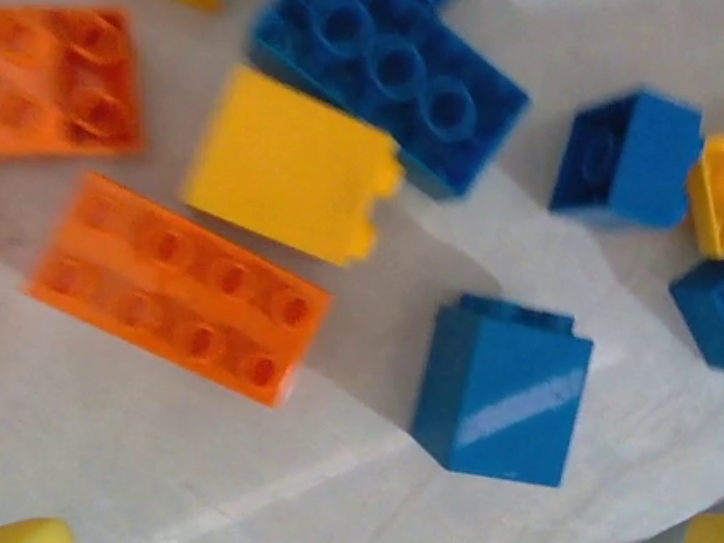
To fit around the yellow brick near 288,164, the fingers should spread 0.039 metres.
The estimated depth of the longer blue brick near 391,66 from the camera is 0.162 metres.
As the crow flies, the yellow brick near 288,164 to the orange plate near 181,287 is 0.038 metres.
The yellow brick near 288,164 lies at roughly 0.148 metres from the camera.
